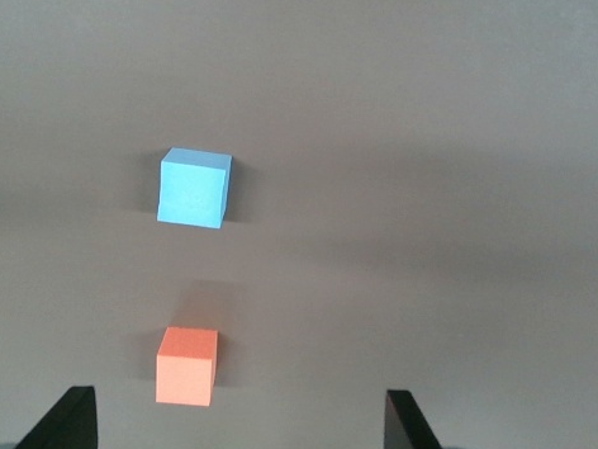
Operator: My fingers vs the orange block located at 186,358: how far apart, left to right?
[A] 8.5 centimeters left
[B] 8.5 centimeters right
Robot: A
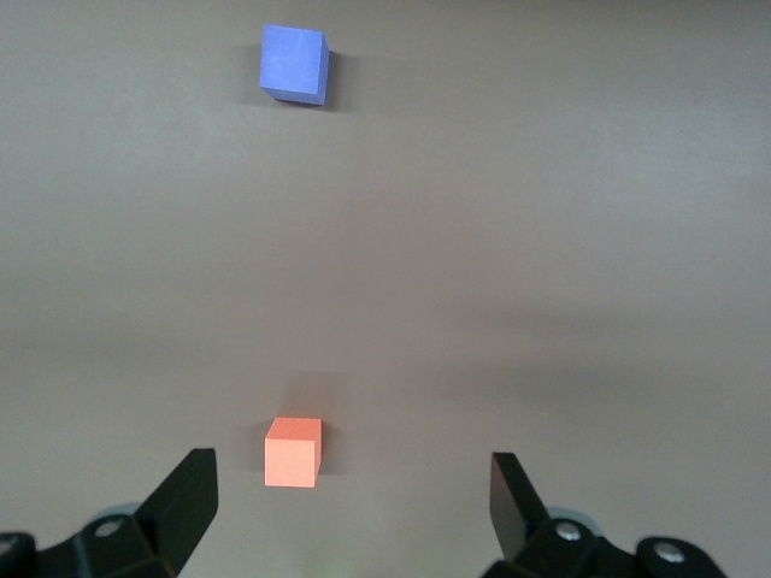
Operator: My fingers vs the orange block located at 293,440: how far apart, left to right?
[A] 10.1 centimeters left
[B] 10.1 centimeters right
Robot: A
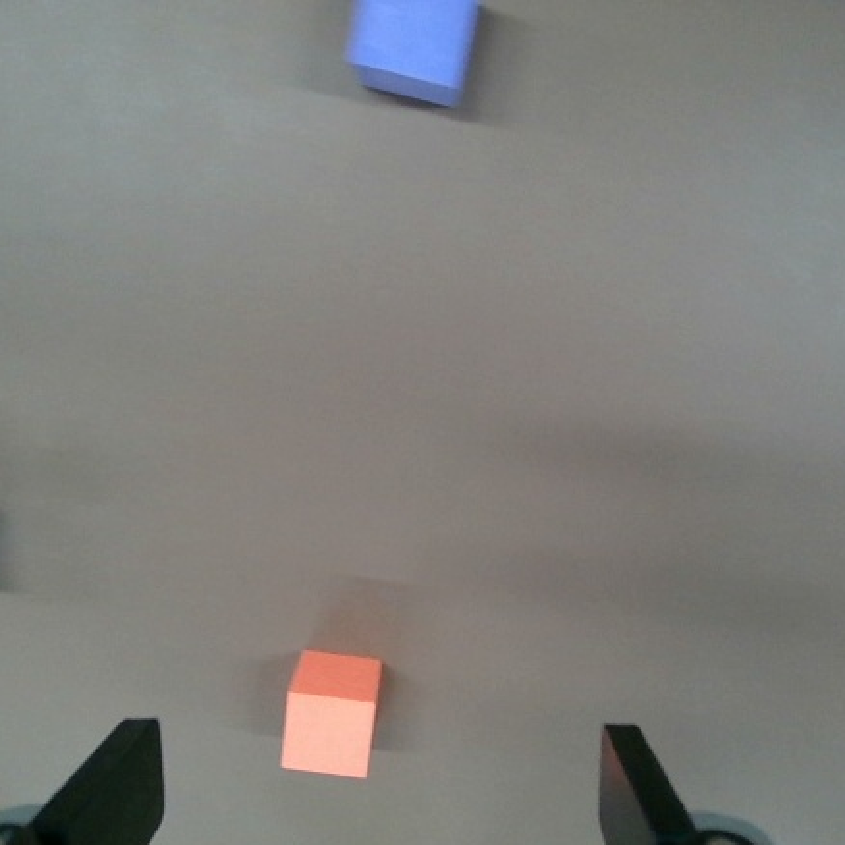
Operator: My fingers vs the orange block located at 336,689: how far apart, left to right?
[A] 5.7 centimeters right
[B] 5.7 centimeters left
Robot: B
